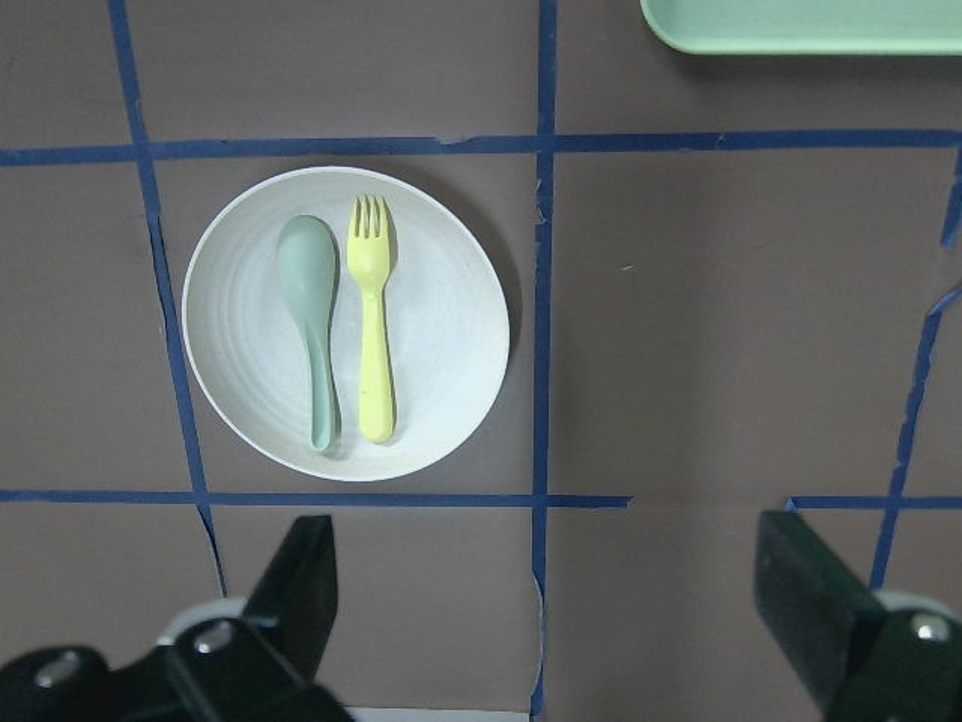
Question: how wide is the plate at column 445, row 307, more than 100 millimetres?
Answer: yep

